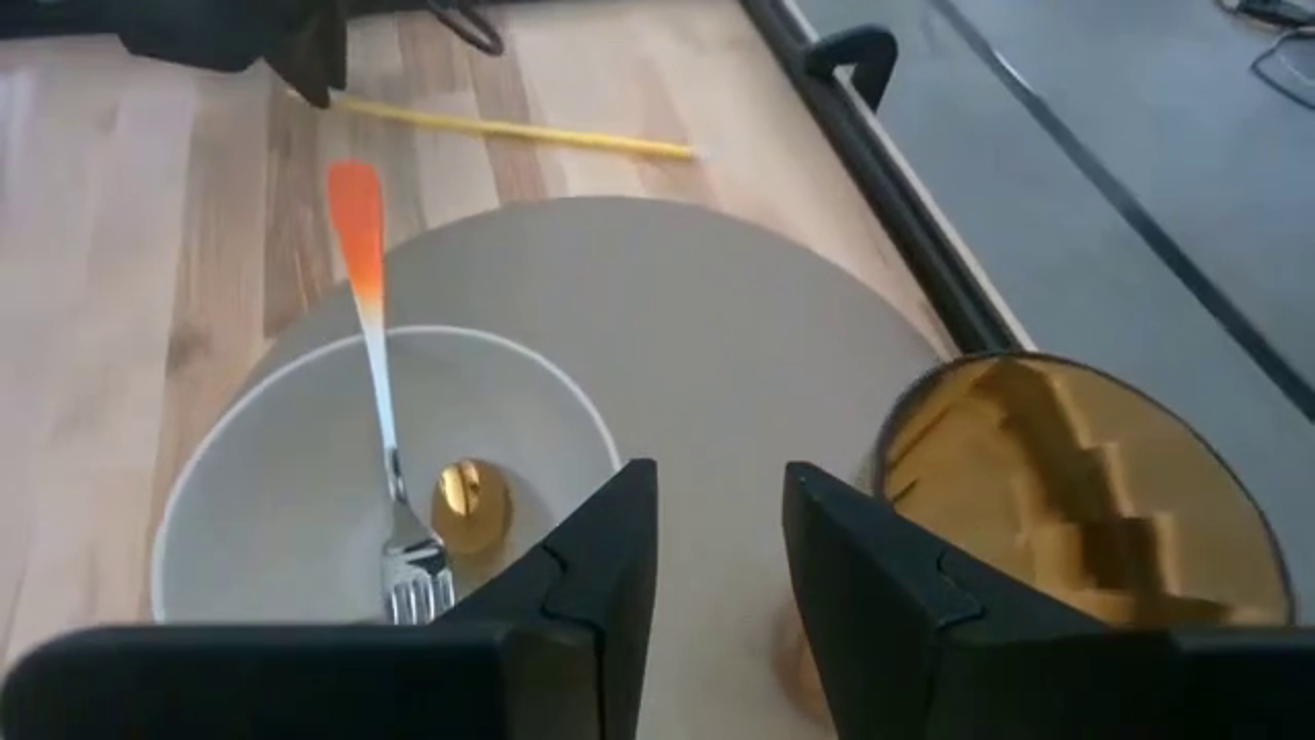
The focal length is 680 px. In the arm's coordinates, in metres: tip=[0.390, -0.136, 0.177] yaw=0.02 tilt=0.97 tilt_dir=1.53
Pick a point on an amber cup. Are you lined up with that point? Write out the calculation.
Amber cup: at (1069, 494)
Where the gripper would land if lowered vertically: (645, 689)
Gap right in the picture ≈ 0.102 m
Gap up in the picture ≈ 0.027 m
Picture right, in the arm's axes = (cos(yaw), sin(yaw)) = (cos(0.02), sin(0.02)) = (1.000, 0.020)
Picture up, in the arm's axes = (-sin(yaw), cos(yaw)) = (-0.020, 1.000)
Move = gap right * picture right + gap up * picture up = 0.102 * (1.000, 0.020) + 0.027 * (-0.020, 1.000) = (0.101, 0.029) m
Goal = tip + move = (0.390, -0.136) + (0.101, 0.029) = (0.491, -0.107) m
Distance to move = sqrt(0.101^2 + 0.029^2) = 0.105 m
Lined up (within 0.02 m)? 0.105 >= 0.02, so no
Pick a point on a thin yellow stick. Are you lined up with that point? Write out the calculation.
Thin yellow stick: at (516, 128)
Where the gripper would land if lowered vertically: (645, 689)
Gap right in the picture ≈ -0.089 m
Gap up in the picture ≈ 0.327 m
Picture right, in the arm's axes = (cos(yaw), sin(yaw)) = (cos(0.02), sin(0.02)) = (1.000, 0.020)
Picture up, in the arm's axes = (-sin(yaw), cos(yaw)) = (-0.020, 1.000)
Move = gap right * picture right + gap up * picture up = -0.089 * (1.000, 0.020) + 0.327 * (-0.020, 1.000) = (-0.096, 0.325) m
Goal = tip + move = (0.390, -0.136) + (-0.096, 0.325) = (0.294, 0.189) m
Distance to move = sqrt((-0.096)^2 + 0.325^2) = 0.339 m
Lined up (within 0.02 m)? 0.339 >= 0.02, so no
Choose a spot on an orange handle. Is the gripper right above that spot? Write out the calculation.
Orange handle: at (366, 309)
Where the gripper would land if lowered vertically: (645, 689)
Gap right in the picture ≈ -0.113 m
Gap up in the picture ≈ 0.115 m
Picture right, in the arm's axes = (cos(yaw), sin(yaw)) = (cos(0.02), sin(0.02)) = (1.000, 0.020)
Picture up, in the arm's axes = (-sin(yaw), cos(yaw)) = (-0.020, 1.000)
Move = gap right * picture right + gap up * picture up = -0.113 * (1.000, 0.020) + 0.115 * (-0.020, 1.000) = (-0.115, 0.113) m
Goal = tip + move = (0.390, -0.136) + (-0.115, 0.113) = (0.275, -0.023) m
Distance to move = sqrt((-0.115)^2 + 0.113^2) = 0.161 m
Lined up (within 0.02 m)? 0.161 >= 0.02, so no
